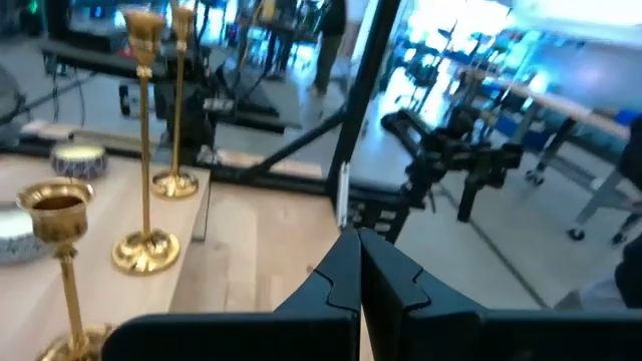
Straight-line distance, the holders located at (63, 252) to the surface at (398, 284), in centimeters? It's about 20.3 centimeters.
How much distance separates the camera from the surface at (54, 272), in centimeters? I'd estimate 30.7 centimeters.
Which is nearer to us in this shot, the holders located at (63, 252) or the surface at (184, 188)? The holders located at (63, 252), by the look of it.
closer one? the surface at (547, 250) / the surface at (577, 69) The surface at (547, 250) is closest.
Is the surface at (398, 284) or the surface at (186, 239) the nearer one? Should be the surface at (398, 284).
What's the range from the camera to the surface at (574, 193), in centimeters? The depth is 412.8 centimeters.
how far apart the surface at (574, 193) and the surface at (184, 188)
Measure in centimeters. They're about 501.4 centimeters apart.
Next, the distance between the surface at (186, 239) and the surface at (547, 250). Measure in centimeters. About 311.2 centimeters apart.
